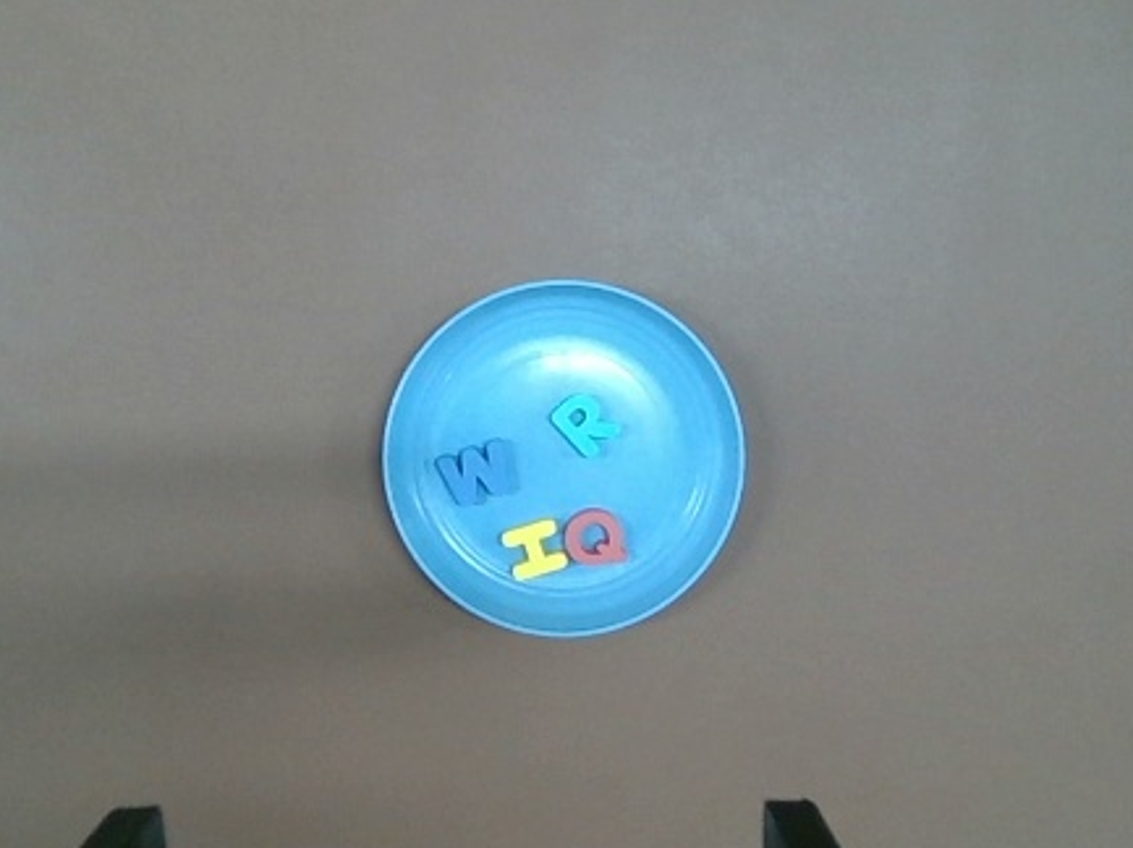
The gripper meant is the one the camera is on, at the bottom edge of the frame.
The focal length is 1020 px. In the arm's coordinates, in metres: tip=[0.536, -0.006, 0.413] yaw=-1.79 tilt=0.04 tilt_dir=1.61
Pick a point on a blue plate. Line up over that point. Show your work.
Blue plate: at (566, 430)
Where the gripper would land: (537, 462)
Error right in the picture ~ 0.016 m
Error up in the picture ~ 0.018 m
Picture right, in the arm's axes = (cos(yaw), sin(yaw)) = (cos(-1.79), sin(-1.79)) = (-0.217, -0.976)
Picture up, in the arm's axes = (-sin(yaw), cos(yaw)) = (0.976, -0.217)
Move = error right * picture right + error up * picture up = 0.016 * (-0.217, -0.976) + 0.018 * (0.976, -0.217) = (0.014, -0.020) m
Target = tip + move = (0.536, -0.006) + (0.014, -0.020) = (0.550, -0.026) m
Length of the move = sqrt(0.014**2 + (-0.020)**2) = 0.024 m
Lined up before moving (within 0.02 m)? 0.024 >= 0.02, so no
